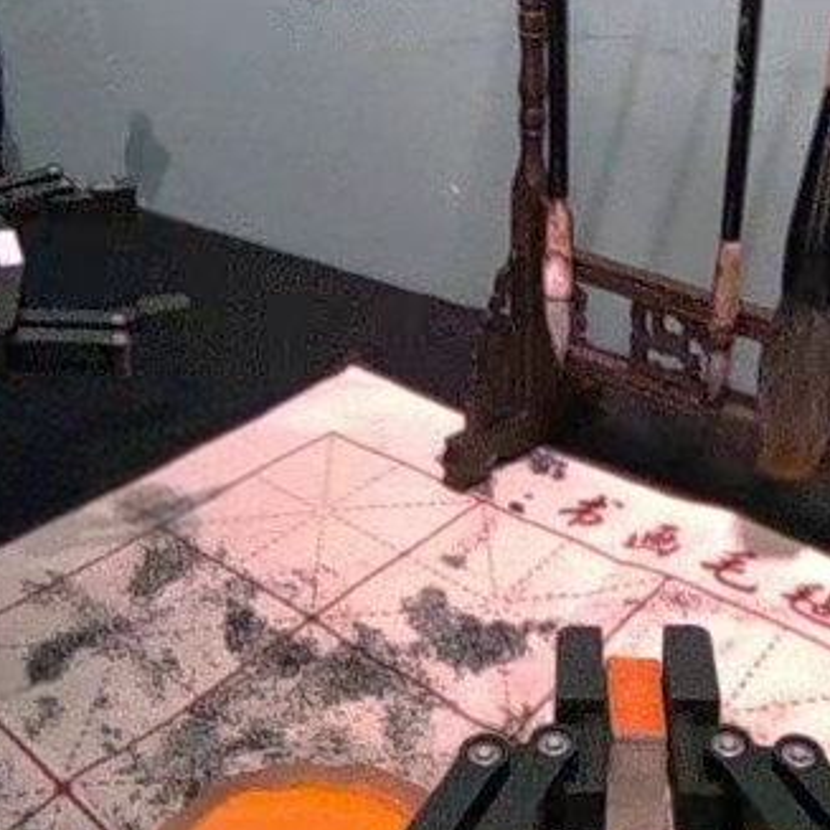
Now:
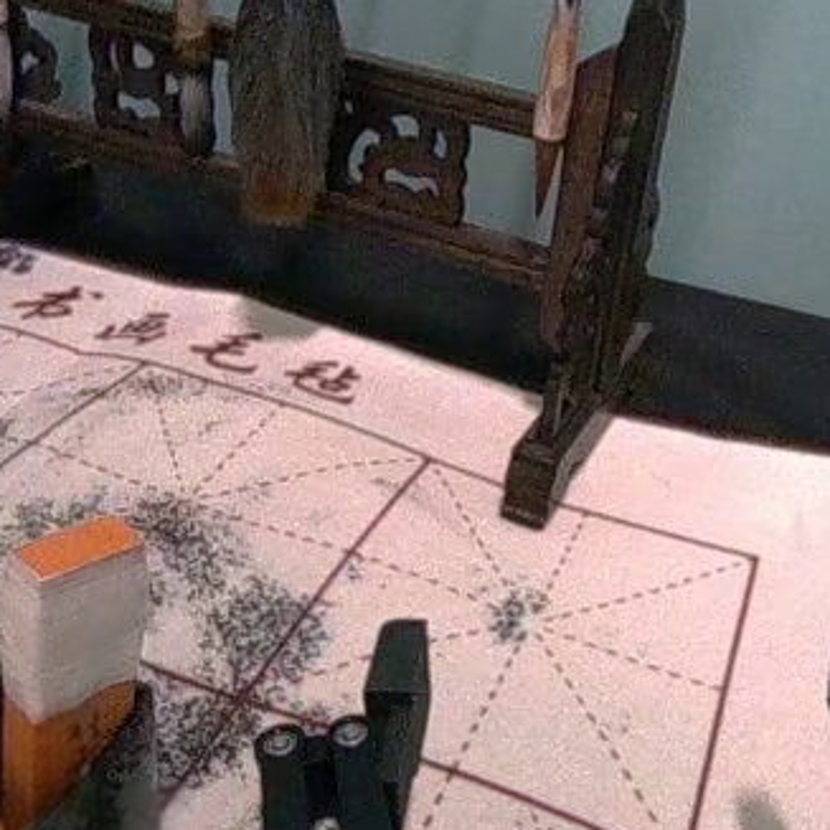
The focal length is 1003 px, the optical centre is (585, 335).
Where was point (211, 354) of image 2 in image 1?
[718, 571]
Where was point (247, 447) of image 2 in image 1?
[762, 669]
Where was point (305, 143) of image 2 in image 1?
[820, 420]
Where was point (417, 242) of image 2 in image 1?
out of view
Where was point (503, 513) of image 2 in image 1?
out of view
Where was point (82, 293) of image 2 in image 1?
[607, 501]
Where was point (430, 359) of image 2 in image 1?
out of view
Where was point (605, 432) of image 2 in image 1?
out of view
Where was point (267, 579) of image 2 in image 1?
hidden
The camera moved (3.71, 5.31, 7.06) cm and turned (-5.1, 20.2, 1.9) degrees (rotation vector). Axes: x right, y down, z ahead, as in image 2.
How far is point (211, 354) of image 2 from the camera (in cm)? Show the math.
In image 1: (718, 571)
Lens distortion: small
Without the rotation = (718, 571) rotated by (5.1, -20.2, -1.9) degrees = (367, 482)
Shift in x = 367 - 211 = 156 px
Pixels from centre = 367 - 585 = -218 px
Depth = (focal length · move right - pixels from centre · move ahead) / shift = (1003 · 3.71 - (-218) · 7.06) / 156 = (3721.13 - (-1539.08)) / 156 = 5260.21 / 156 = 33.7 cm
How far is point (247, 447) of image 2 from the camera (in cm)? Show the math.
In image 1: (762, 669)
Lens distortion: small
Without the rotation = (762, 669) rotated by (5.1, -20.2, -1.9) degrees = (414, 571)
Shift in x = 414 - 247 = 167 px
Pixels from centre = 414 - 585 = -171 px
Depth = (focal length · move right - pixels from centre · move ahead) / shift = (1003 · 3.71 - (-171) · 7.06) / 167 = (3721.13 - (-1207.26)) / 167 = 4928.39 / 167 = 29.5 cm
